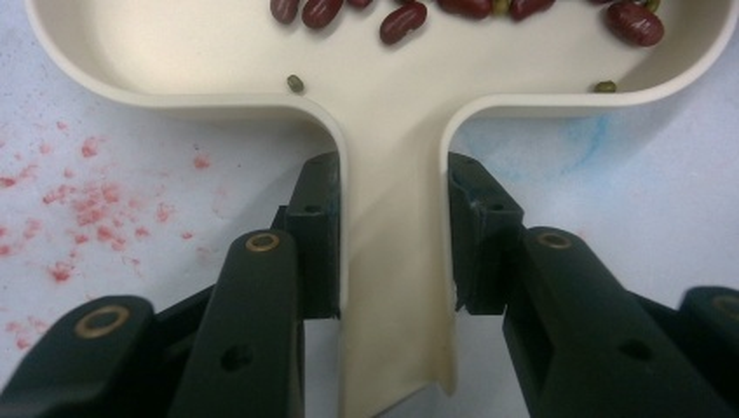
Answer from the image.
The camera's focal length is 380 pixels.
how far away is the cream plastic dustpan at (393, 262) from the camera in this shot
About 0.10 metres.

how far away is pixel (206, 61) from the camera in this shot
About 0.10 metres.

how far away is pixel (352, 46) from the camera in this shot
About 0.10 metres.

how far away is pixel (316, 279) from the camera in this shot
About 0.08 metres.

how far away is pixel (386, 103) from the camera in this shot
About 0.10 metres.

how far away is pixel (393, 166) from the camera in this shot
About 0.10 metres.

